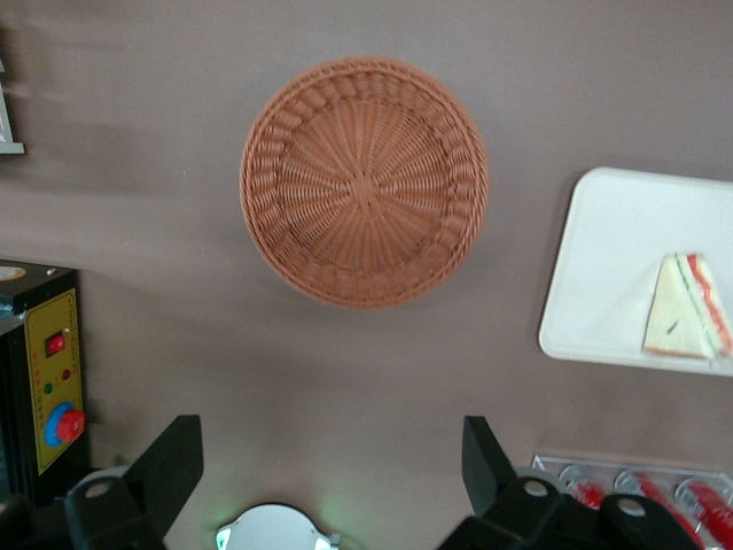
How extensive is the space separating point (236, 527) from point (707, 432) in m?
0.747

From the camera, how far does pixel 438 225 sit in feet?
1.890

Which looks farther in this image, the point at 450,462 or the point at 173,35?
the point at 450,462

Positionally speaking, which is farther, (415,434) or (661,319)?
(415,434)

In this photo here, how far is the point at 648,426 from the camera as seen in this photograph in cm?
67.5

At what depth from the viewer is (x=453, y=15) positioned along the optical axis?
52.0cm

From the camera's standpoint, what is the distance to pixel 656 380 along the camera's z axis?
0.653 m

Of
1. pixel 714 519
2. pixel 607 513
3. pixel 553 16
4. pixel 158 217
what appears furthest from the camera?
pixel 714 519

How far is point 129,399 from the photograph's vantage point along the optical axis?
2.177ft

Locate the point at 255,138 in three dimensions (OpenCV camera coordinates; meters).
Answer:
(-0.127, -0.155, 0.508)

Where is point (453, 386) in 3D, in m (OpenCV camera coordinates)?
(0.129, 0.165, 0.656)

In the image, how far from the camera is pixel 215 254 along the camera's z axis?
60.1cm

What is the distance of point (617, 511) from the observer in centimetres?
9.4

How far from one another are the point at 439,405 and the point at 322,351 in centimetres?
19.5

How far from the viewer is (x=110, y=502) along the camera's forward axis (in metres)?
0.100

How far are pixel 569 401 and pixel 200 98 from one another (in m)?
0.663

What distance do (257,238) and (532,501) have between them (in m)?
0.486

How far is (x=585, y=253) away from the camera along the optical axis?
59.8 cm

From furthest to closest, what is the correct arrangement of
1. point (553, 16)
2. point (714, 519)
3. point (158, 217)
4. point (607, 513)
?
1. point (714, 519)
2. point (158, 217)
3. point (553, 16)
4. point (607, 513)

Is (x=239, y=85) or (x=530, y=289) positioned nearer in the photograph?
(x=239, y=85)

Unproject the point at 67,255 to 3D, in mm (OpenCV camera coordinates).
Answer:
(-406, -26, 602)

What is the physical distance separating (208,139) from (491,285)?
418mm

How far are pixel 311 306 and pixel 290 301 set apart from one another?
29 millimetres
